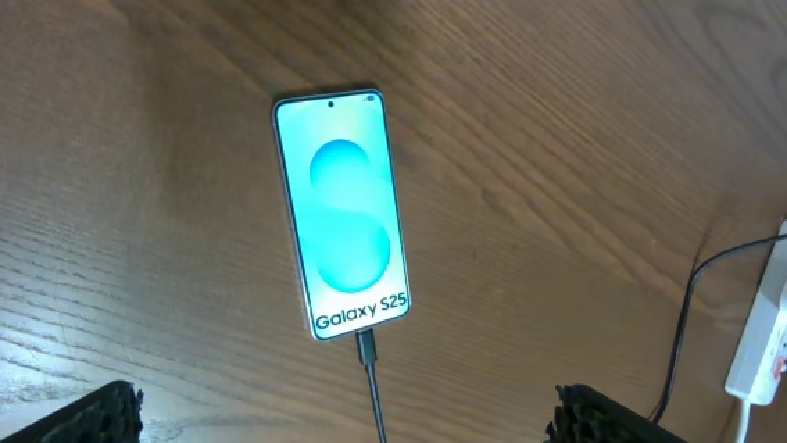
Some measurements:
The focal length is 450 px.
The phone seen at <332, 138> is approximately 7 cm in width.
The depth of the white adapter seen at <761, 356> is 48 cm.
The longest visible dimension of the phone seen at <332, 138> is 14 cm.
Along the camera's viewing axis, the phone seen at <332, 138> is 26 cm out.
